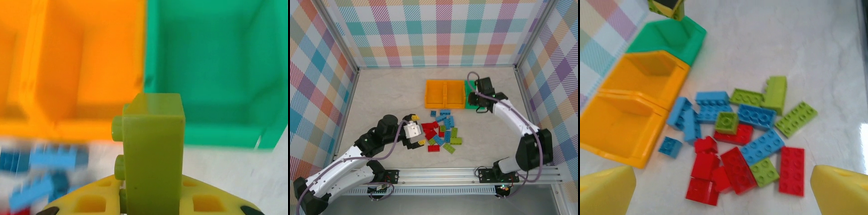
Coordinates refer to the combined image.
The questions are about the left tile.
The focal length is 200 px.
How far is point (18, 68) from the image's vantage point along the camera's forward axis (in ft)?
0.991

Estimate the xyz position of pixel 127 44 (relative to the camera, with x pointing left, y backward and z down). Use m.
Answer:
(0.022, -0.269, -0.086)

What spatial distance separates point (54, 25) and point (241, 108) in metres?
0.234

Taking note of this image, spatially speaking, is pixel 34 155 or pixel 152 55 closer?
pixel 152 55

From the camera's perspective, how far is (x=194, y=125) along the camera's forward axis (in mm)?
190

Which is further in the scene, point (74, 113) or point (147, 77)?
point (74, 113)

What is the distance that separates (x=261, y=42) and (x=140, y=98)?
0.176m

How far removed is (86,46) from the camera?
0.925 feet

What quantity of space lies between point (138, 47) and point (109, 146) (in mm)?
133

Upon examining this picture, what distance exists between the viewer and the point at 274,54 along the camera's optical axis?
17.0 cm

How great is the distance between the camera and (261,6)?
0.192 m

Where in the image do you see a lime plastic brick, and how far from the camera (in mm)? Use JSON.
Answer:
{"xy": [153, 156], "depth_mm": 58}

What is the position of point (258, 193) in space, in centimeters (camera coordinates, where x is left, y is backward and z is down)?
(-12.4, -20.6, 9.3)

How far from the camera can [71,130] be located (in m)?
0.220

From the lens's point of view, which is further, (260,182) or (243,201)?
(260,182)

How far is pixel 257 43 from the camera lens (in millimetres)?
201

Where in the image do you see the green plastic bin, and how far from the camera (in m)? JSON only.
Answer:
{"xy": [217, 67], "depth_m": 0.238}

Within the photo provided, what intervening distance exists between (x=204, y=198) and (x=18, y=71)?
1.080ft

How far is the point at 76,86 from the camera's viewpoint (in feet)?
0.877
